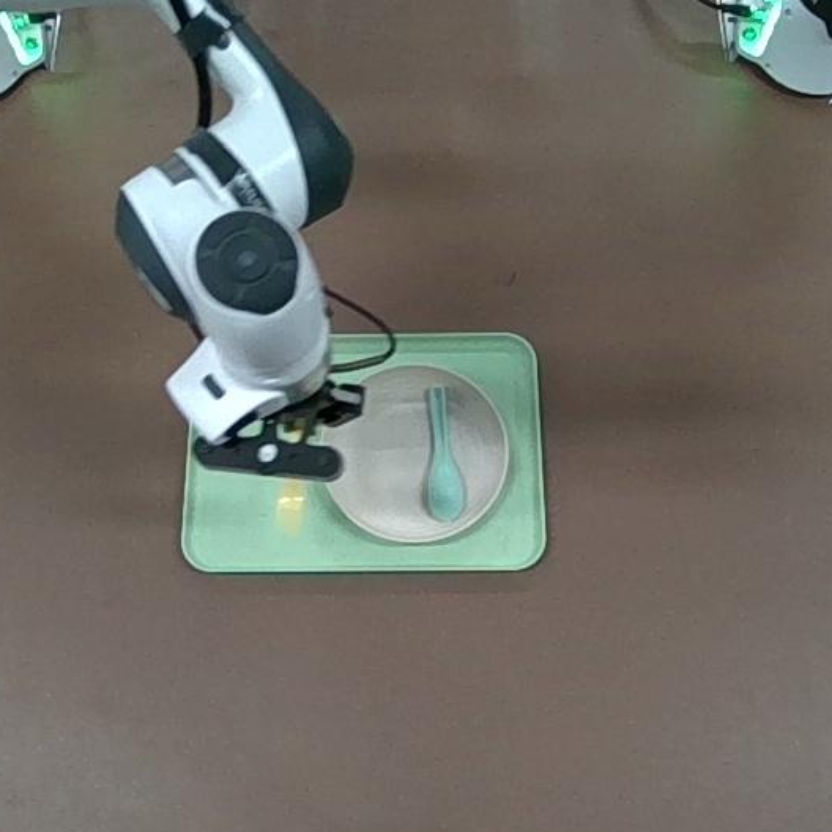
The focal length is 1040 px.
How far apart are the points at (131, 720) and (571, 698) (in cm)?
44.0
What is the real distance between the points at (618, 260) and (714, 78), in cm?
29.6
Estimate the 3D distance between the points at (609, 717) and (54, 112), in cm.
96.9
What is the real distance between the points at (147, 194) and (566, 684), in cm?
63.7
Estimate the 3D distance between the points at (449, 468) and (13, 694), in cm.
50.0
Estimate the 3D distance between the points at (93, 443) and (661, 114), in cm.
78.6
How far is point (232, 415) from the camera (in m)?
0.79
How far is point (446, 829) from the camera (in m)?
0.99
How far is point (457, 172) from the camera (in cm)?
125.1
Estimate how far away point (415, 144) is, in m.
1.26
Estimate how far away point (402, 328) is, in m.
1.19
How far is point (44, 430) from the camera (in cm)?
115.1
